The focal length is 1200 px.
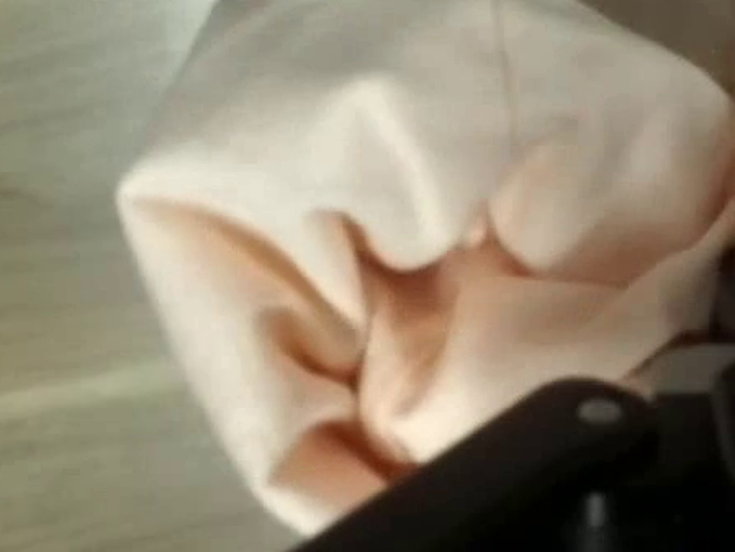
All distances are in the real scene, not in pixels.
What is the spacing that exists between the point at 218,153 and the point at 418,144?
0.026 m

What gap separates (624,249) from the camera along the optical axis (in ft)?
0.512

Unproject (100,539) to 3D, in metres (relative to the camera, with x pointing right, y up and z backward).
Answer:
(-0.095, -0.095, -0.476)

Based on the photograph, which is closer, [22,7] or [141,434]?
[22,7]

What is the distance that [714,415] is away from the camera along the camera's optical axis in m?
0.118

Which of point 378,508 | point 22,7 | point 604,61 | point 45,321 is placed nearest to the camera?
point 378,508

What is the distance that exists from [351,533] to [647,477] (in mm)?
32

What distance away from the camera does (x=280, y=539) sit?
1.535ft

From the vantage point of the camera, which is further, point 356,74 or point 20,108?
point 20,108

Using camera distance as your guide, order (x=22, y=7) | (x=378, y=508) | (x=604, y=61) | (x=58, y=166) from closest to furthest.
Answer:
(x=378, y=508) < (x=604, y=61) < (x=22, y=7) < (x=58, y=166)

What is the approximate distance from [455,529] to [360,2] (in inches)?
3.54

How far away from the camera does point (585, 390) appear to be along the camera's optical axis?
4.76 inches

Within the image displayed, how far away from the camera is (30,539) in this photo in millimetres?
478

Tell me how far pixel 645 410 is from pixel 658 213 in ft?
0.141

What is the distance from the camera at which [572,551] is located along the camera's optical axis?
0.118m

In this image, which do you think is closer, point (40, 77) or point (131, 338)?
point (40, 77)

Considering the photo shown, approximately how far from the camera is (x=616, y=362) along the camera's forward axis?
14.5cm

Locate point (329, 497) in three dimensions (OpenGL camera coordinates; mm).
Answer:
(-4, -28, -161)

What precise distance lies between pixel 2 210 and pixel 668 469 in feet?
1.086

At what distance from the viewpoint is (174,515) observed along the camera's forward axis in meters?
0.468

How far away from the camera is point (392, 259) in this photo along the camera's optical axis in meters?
0.159

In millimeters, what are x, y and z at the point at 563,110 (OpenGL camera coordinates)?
(26, 22, -156)

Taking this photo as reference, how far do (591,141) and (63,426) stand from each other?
33.4 centimetres
